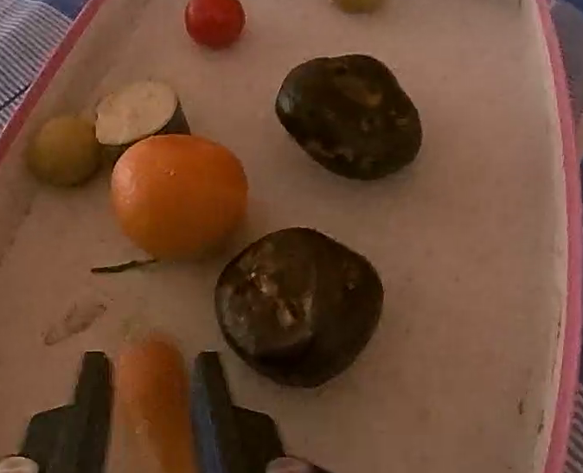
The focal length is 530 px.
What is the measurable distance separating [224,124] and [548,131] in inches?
4.74

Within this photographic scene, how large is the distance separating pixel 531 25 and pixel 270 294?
156mm

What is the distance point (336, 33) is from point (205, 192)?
0.366 ft

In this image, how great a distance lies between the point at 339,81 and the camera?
16.5 centimetres

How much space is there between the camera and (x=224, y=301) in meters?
0.14

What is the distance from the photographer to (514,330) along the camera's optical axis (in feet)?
0.49

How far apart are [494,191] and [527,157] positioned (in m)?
0.02

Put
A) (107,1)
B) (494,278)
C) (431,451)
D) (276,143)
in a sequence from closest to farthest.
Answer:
(431,451)
(494,278)
(276,143)
(107,1)

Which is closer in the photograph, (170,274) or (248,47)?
(170,274)

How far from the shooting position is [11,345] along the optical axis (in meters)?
0.16

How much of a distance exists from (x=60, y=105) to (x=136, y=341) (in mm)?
103

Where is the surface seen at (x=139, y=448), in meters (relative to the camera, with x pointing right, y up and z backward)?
(-0.041, -0.061, -0.139)

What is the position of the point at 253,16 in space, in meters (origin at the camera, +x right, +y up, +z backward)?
(-0.013, 0.098, -0.225)

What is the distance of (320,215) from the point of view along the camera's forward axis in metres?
0.17

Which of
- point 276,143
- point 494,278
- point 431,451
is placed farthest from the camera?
point 276,143

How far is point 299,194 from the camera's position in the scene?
7.05 inches

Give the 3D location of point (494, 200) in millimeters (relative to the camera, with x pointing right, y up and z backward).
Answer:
(69, 12, -171)

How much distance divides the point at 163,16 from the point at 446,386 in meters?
0.20

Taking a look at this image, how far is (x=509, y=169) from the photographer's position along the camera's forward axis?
0.17m

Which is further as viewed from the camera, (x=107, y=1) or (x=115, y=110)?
(x=107, y=1)

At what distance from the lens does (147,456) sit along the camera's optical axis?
0.13 metres

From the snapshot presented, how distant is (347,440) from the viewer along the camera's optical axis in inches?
5.50

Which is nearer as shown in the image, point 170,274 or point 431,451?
point 431,451
